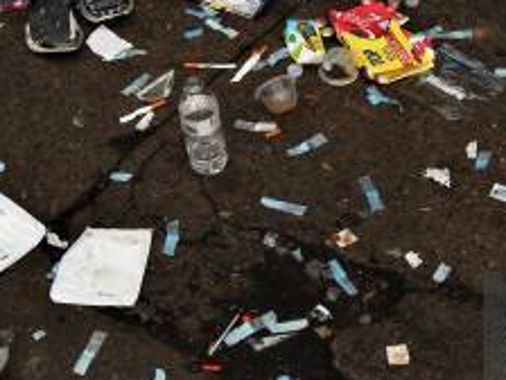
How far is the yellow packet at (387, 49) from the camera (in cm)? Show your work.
Endpoints: (352, 60), (432, 44)
Physical span: about 31.2 cm
Apparent span = sqrt((432 - 352)^2 + (60 - 44)^2) = 82 px
Focal length: about 1000 px
Depth = focal length * physical span / apparent span = 1000 * 31.2 / 82 = 380.5 cm
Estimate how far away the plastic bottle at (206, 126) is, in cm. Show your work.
Endpoints: (192, 77), (212, 176)
Physical span: about 34.7 cm
Apparent span = sqrt((212 - 192)^2 + (176 - 77)^2) = 101 px
Depth = focal length * physical span / apparent span = 1000 * 34.7 / 101 = 343.6 cm
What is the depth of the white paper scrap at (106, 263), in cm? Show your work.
Endpoints: (53, 268), (147, 268)
Physical span: about 29.5 cm
Apparent span = 147 - 53 = 94 px
Depth = focal length * physical span / apparent span = 1000 * 29.5 / 94 = 313.8 cm
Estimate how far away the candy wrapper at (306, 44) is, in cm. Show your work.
Endpoints: (304, 18), (304, 65)
Physical span: about 18.5 cm
Apparent span = 65 - 18 = 47 px
Depth = focal length * physical span / apparent span = 1000 * 18.5 / 47 = 393.6 cm
